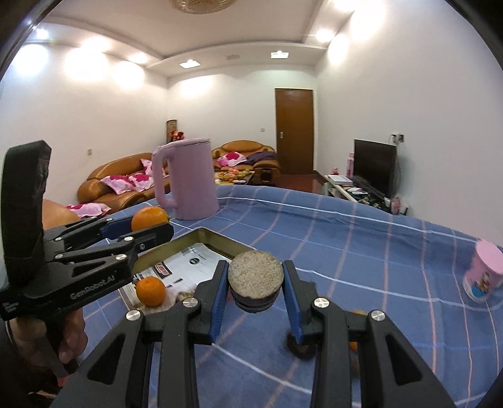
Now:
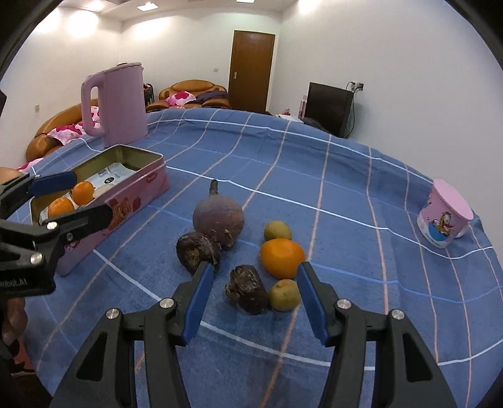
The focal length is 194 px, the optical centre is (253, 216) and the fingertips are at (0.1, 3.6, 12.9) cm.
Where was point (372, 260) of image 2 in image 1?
[426, 329]
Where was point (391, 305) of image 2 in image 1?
[438, 363]
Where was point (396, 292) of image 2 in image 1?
[442, 352]
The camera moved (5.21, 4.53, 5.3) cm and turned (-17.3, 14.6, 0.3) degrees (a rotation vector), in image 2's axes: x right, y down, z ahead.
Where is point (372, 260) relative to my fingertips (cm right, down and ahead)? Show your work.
Same point in image 1: (426, 329)
Lens distortion: too large to triangulate
Depth ~ 18.3 cm
Right of the camera ~ 13.4 cm
Down from the camera ~ 5.0 cm
Offset = (right, down, depth) - fingertips = (13.4, 5.0, 18.3) - (0.1, 3.6, 12.9) = (13.3, 1.4, 5.4) cm
Is that point where the fingertips would close? no
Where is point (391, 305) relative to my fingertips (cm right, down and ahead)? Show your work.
Same point in image 1: (438, 363)
Lens distortion: too large to triangulate
Depth ~ 13.7 cm
Right of the camera ~ 13.4 cm
Down from the camera ~ 8.7 cm
Offset = (right, down, depth) - fingertips = (13.4, 8.7, 13.7) - (0.1, 3.6, 12.9) = (13.3, 5.1, 0.8) cm
Is that point where the fingertips would close? no
